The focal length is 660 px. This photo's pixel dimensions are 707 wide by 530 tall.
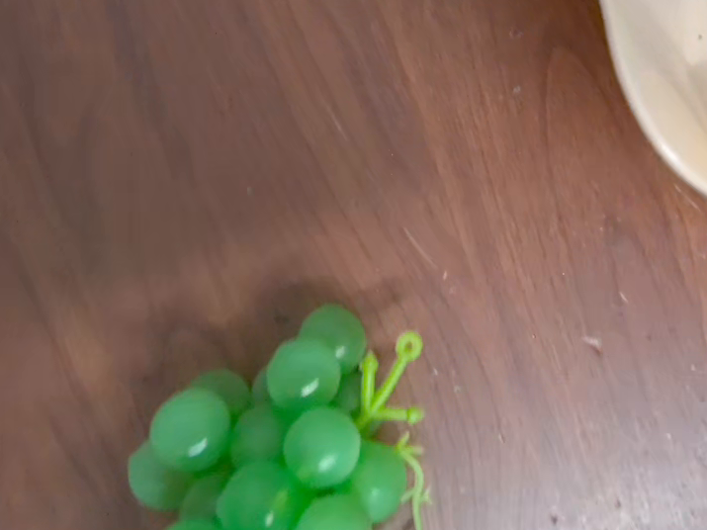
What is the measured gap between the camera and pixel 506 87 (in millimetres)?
203

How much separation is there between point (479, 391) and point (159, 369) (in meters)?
0.094

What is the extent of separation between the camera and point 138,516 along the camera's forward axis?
0.214 meters

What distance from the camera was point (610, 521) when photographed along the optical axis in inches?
8.21

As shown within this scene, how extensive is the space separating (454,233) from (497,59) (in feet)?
0.173

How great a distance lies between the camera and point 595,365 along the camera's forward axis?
0.677 feet

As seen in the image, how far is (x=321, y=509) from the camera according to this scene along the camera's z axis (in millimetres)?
163

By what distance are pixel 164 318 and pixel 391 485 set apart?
81 millimetres

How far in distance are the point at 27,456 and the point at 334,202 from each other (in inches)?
4.24

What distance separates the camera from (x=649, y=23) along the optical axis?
15.5cm

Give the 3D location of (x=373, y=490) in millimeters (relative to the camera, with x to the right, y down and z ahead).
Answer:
(7, 53, 172)

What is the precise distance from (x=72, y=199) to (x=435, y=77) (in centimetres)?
10.7

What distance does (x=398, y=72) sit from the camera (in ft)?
0.670

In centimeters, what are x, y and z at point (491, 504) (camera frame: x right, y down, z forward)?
(4.6, 7.2, 21.0)

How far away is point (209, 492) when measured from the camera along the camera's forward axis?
7.08 inches

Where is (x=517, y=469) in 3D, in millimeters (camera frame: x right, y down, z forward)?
(54, 62, 209)

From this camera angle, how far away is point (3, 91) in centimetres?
20.9

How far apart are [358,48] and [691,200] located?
11.6cm
